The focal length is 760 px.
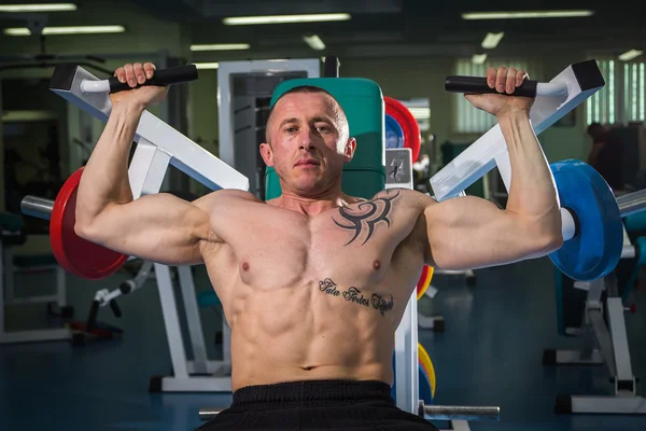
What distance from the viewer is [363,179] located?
7.02 feet

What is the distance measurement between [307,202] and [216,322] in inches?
147

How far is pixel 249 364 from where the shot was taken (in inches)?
64.4

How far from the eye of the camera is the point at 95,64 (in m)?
8.08

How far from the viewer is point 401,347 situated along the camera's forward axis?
2199 millimetres

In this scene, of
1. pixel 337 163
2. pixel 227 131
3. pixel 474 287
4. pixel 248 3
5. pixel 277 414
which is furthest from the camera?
pixel 248 3

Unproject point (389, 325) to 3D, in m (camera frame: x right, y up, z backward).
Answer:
(0.15, -0.24, -1.67)

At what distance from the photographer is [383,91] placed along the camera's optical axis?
7.69m

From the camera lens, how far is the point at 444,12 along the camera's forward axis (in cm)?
775

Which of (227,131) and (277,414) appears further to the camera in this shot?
(227,131)

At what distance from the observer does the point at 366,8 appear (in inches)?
308

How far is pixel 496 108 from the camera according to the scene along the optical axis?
1.62m

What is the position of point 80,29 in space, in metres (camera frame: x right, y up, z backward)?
(-2.59, 1.98, -8.12)

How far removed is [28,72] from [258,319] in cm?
738

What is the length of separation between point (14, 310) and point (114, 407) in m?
3.14

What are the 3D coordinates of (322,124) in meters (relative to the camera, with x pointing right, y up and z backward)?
(0.00, 0.22, -1.83)

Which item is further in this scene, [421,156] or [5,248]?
[421,156]

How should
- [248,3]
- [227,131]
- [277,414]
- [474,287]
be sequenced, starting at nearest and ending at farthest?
[277,414] → [227,131] → [474,287] → [248,3]

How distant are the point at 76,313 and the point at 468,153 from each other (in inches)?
184

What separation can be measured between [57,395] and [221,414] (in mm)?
2191

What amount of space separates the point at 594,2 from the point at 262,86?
17.1ft

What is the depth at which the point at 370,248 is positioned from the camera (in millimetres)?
1678

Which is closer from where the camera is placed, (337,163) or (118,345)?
(337,163)
